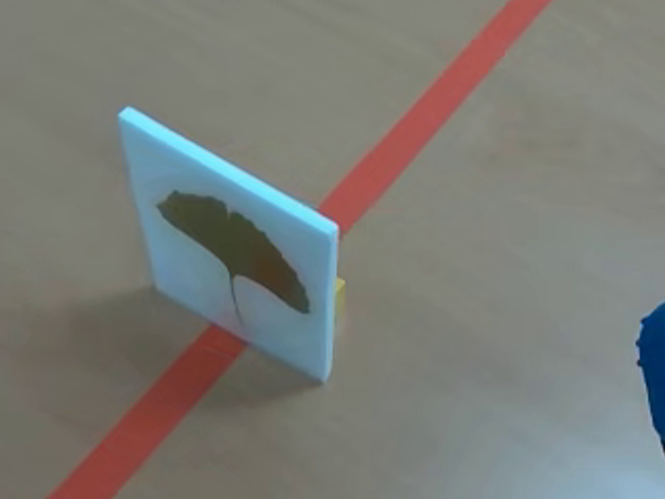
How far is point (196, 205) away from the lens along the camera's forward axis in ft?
0.97

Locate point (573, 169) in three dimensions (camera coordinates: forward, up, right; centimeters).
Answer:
(41.4, 4.0, 12.2)

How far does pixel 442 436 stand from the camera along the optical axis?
0.33 meters

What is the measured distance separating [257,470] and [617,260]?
192 millimetres

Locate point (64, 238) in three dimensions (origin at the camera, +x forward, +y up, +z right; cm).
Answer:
(39.2, 0.4, -12.4)

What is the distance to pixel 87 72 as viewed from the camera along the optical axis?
0.46 m

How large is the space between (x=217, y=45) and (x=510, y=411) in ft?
0.87

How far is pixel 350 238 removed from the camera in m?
0.39

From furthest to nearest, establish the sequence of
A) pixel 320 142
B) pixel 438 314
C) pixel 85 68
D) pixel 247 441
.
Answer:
1. pixel 85 68
2. pixel 320 142
3. pixel 438 314
4. pixel 247 441

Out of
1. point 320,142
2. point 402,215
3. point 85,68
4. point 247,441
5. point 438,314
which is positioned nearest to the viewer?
point 247,441

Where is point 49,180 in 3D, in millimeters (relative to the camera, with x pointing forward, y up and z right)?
(414, 33, -138)

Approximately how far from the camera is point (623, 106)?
44.1cm

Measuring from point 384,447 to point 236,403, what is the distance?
0.06m

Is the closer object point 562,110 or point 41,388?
point 41,388

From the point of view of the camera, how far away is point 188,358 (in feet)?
1.16

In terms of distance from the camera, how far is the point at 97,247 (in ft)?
1.28

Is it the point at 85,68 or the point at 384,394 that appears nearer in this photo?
the point at 384,394

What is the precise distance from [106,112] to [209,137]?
0.190 ft

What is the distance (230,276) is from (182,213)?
31 millimetres

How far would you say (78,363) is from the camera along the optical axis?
352 millimetres

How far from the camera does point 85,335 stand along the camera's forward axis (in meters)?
0.36

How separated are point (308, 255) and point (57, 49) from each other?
26.4 cm

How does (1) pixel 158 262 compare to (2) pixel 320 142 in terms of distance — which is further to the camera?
(2) pixel 320 142
